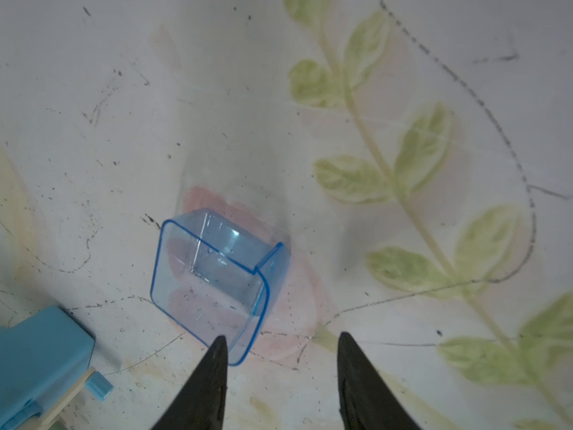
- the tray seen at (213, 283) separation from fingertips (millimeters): 65
